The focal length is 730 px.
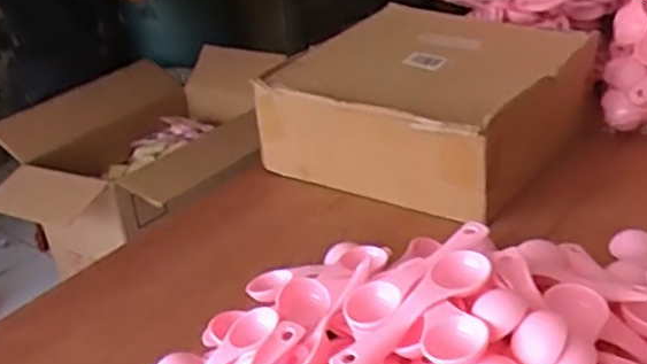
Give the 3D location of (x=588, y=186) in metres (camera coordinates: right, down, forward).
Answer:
(0.259, 0.004, 0.715)

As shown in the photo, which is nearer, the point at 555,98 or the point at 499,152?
the point at 499,152

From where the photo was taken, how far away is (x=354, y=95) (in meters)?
0.742

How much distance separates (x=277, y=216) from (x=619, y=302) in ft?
1.140

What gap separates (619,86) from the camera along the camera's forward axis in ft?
2.566

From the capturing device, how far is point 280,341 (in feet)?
1.532

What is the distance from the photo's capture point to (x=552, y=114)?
0.722m

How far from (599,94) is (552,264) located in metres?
0.368

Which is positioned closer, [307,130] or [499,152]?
[499,152]

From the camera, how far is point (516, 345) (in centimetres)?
40.5

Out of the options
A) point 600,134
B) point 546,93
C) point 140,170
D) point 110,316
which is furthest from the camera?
point 140,170

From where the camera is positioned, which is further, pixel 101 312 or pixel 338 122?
pixel 338 122

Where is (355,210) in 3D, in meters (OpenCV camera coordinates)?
(0.033, 0.029, 0.741)

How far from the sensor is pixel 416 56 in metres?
0.803

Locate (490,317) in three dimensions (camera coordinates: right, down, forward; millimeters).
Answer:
(95, 77, 417)

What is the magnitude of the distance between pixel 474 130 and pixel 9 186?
1973 millimetres

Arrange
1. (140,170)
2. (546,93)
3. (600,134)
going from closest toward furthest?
(546,93), (600,134), (140,170)

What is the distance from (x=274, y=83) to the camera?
2.527 ft

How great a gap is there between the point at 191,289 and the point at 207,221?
7.8 cm

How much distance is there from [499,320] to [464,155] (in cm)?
24.0

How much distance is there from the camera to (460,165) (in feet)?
2.110

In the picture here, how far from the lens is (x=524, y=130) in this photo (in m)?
0.673

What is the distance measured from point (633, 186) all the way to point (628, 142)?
0.290 feet
